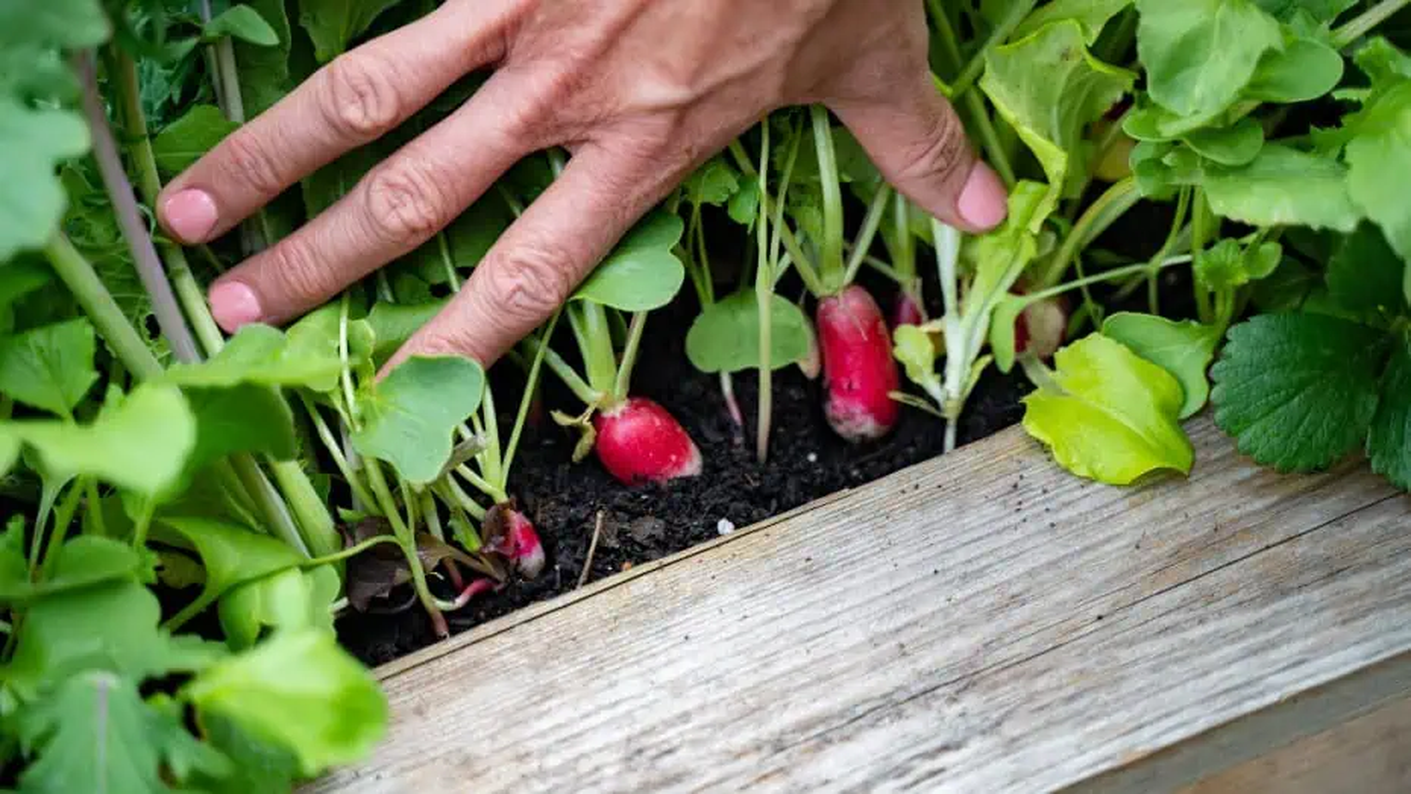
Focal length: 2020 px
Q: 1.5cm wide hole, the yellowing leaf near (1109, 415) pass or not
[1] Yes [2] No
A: 2
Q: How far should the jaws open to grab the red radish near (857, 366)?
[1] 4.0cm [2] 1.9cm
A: 2
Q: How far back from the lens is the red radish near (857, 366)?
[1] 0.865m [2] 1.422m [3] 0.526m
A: 3
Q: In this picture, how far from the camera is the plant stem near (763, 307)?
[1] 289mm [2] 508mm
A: 2
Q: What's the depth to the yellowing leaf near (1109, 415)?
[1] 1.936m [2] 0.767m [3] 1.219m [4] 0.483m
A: 4
